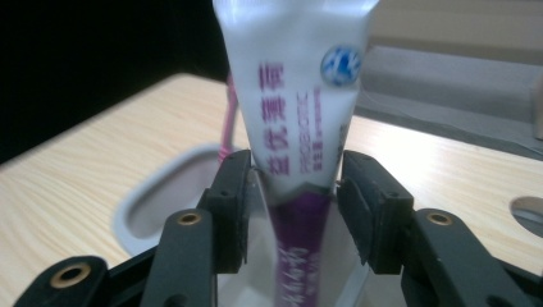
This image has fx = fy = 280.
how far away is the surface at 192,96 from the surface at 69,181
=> About 21.5 cm.
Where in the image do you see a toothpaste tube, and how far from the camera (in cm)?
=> 297,96, 8.1 cm
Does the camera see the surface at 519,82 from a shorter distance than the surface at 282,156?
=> No.
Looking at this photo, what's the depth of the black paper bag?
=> There isn't a black paper bag in this view.
